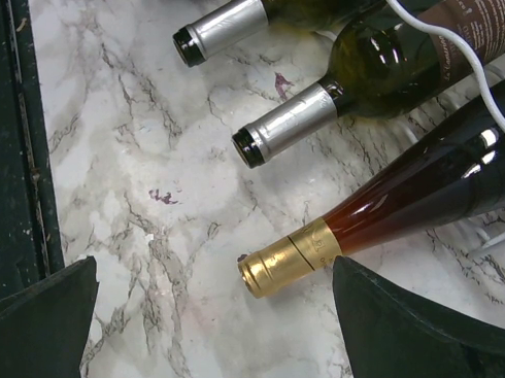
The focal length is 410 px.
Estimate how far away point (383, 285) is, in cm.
11.0
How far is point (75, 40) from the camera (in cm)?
37.9
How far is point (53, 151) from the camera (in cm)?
35.0
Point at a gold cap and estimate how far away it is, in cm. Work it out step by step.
Position in the image: (311, 247)
Edges: (246, 282), (334, 235)
Size in the image = √((334 − 246)² + (282 − 235)²) = 100 px
Real size ≈ 6.2 cm
Distance = focal length × real size ÷ size in the image = 410 × 6.2 ÷ 100 = 25.4 cm
